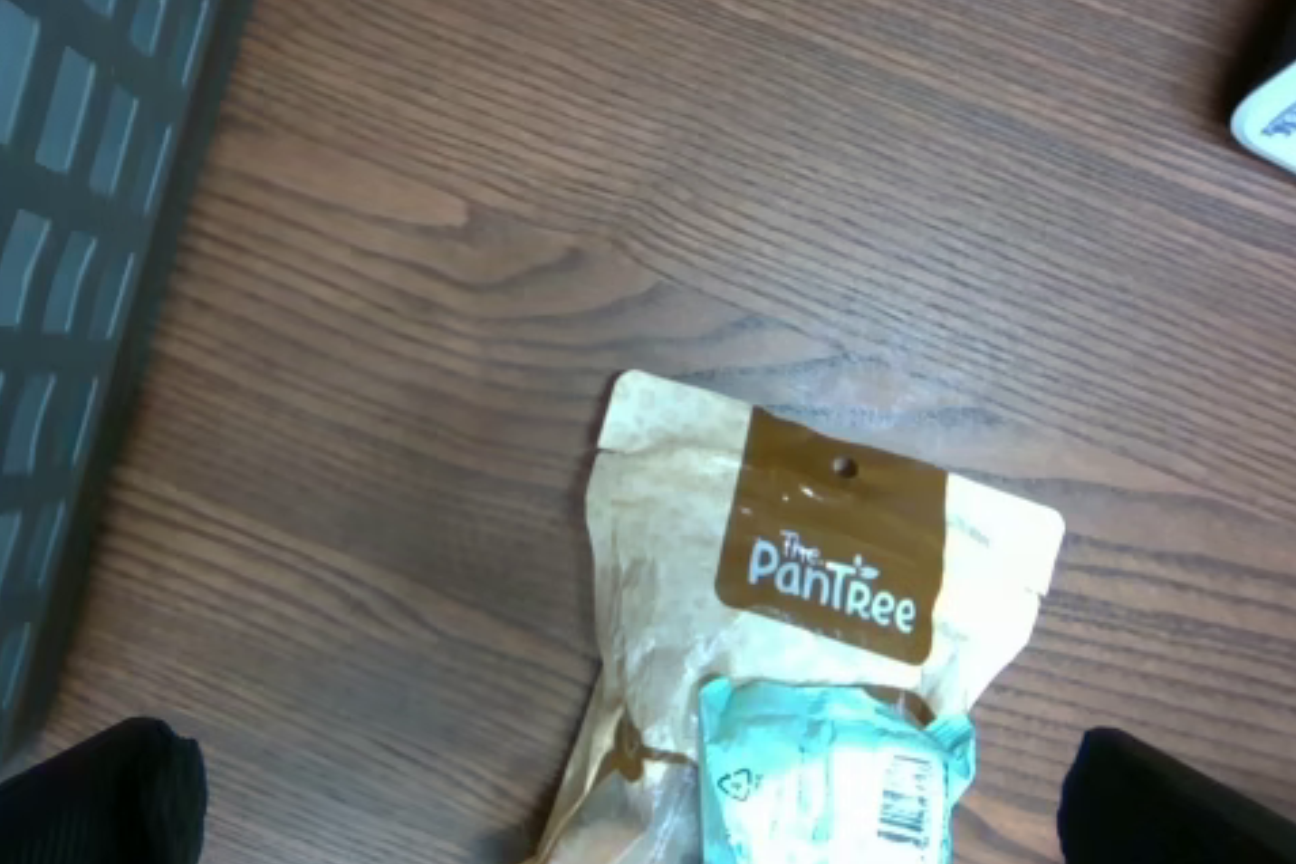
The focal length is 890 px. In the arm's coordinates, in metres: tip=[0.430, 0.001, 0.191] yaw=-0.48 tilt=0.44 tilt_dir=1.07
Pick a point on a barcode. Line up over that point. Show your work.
Barcode: pixel (903, 811)
Where the gripper would land: (603, 567)
Offset right in the image: about 0.082 m
Offset up in the image: about -0.061 m
Image right, in the arm's axes = (cos(yaw), sin(yaw)) = (cos(-0.48), sin(-0.48)) = (0.887, -0.462)
Image up, in the arm's axes = (-sin(yaw), cos(yaw)) = (0.462, 0.887)
Move = offset right * image right + offset up * image up = 0.082 * (0.887, -0.462) + (-0.061) * (0.462, 0.887) = (0.045, -0.092) m
New position = tip + move = (0.430, 0.001) + (0.045, -0.092) = (0.475, -0.091) m
Length of the move = sqrt(0.045^2 + (-0.092)^2) = 0.102 m
Lined up before the move (within 0.02 m)? 0.102 >= 0.02, so no
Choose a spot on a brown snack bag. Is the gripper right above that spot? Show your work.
Brown snack bag: pixel (808, 563)
Where the gripper would land: (603, 567)
Offset right in the image: about 0.060 m
Offset up in the image: about 0.002 m
Image right, in the arm's axes = (cos(yaw), sin(yaw)) = (cos(-0.48), sin(-0.48)) = (0.887, -0.462)
Image up, in the arm's axes = (-sin(yaw), cos(yaw)) = (0.462, 0.887)
Move = offset right * image right + offset up * image up = 0.060 * (0.887, -0.462) + 0.002 * (0.462, 0.887) = (0.054, -0.026) m
New position = tip + move = (0.430, 0.001) + (0.054, -0.026) = (0.484, -0.025) m
Length of the move = sqrt(0.054^2 + (-0.026)^2) = 0.060 m
Lined up (within 0.02 m)? 0.060 >= 0.02, so no
